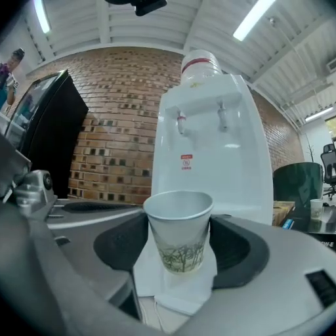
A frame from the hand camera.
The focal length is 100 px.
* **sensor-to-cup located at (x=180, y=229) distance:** 0.070 metres
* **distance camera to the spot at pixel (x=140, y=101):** 0.736 metres
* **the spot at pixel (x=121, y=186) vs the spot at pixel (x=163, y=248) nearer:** the spot at pixel (x=163, y=248)
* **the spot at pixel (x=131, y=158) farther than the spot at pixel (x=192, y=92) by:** 0.412 metres
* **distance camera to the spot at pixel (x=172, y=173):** 0.273 metres
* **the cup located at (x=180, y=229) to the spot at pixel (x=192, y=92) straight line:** 0.342 metres
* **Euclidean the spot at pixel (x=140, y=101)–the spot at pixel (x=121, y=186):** 0.693 metres
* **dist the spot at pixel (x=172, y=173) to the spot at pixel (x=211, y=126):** 0.171 metres
